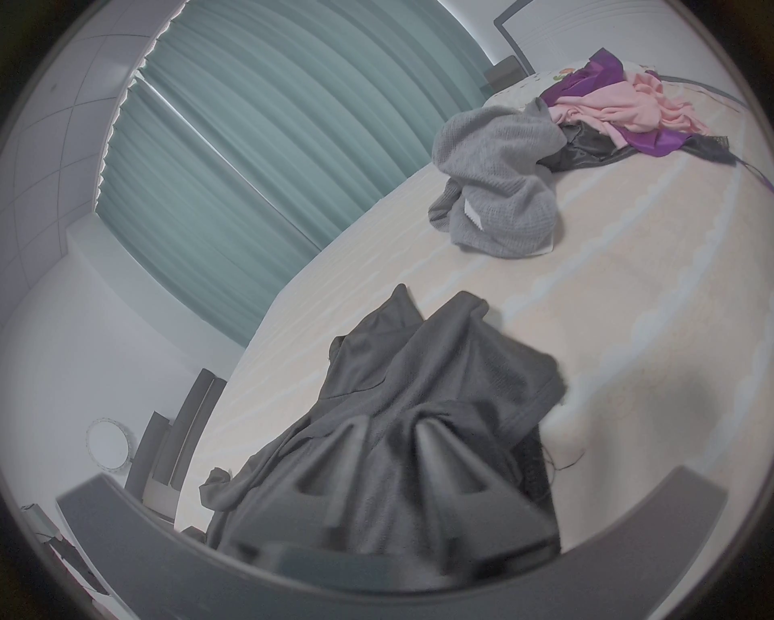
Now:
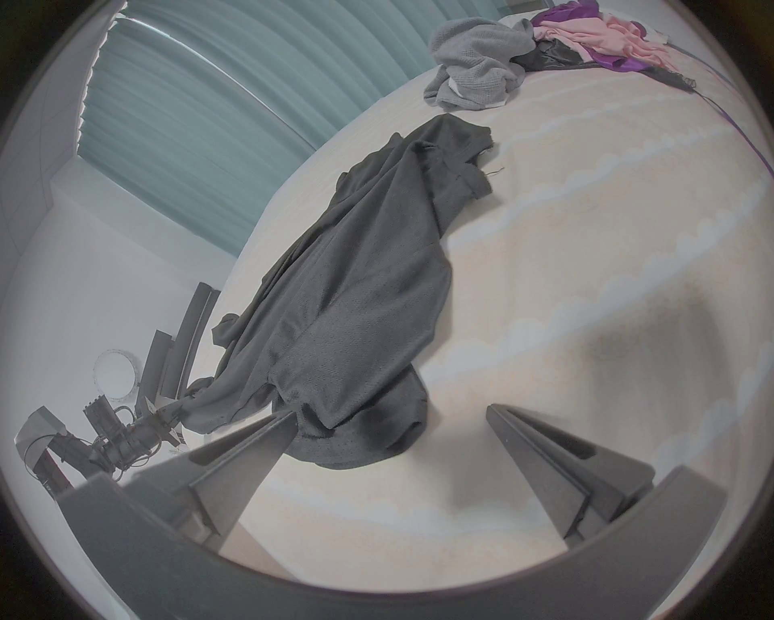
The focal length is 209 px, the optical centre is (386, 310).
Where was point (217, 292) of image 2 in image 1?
[220, 381]
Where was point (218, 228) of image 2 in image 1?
[225, 316]
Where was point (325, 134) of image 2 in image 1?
[328, 233]
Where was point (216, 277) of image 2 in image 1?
[220, 364]
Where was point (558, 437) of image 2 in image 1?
on the gripper
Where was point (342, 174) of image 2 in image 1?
[337, 341]
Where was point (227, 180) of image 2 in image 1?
[235, 272]
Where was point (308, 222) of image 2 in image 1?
[300, 389]
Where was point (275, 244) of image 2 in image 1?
[267, 391]
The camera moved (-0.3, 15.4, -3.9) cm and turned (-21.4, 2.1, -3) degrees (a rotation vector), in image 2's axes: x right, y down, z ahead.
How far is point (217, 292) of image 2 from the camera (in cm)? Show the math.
Same point in image 1: (220, 381)
Lens distortion: too large to triangulate
Depth by eye ≈ 188.1 cm
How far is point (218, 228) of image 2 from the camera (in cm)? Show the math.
Same point in image 1: (225, 316)
Lens distortion: too large to triangulate
Depth by eye ≈ 175.5 cm
